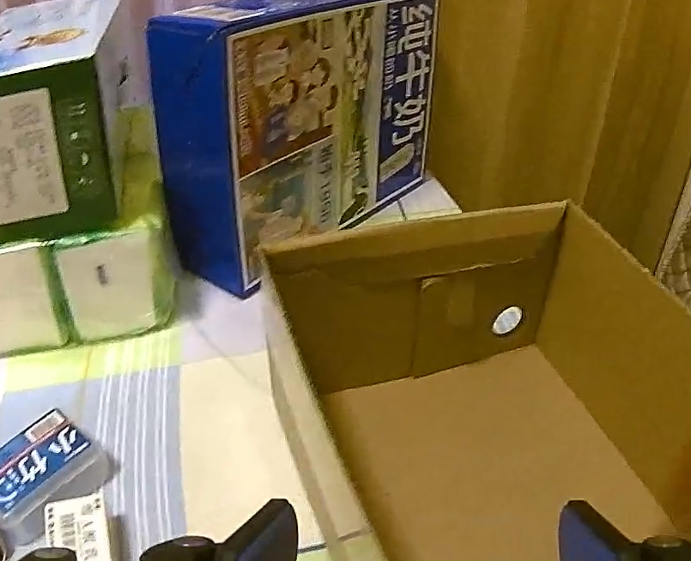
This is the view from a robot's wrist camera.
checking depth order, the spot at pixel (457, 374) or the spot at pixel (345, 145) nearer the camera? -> That's the spot at pixel (457, 374).
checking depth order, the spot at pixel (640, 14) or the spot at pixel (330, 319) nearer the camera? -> That's the spot at pixel (330, 319).
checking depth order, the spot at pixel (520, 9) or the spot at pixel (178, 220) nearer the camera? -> That's the spot at pixel (178, 220).
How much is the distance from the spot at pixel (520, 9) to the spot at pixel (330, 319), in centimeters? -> I'd say 48.0 cm.
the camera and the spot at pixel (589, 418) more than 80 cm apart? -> No
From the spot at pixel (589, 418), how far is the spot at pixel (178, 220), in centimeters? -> Close to 37.3 cm.
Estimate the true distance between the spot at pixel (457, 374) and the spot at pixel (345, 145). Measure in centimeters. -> Just about 23.6 cm.
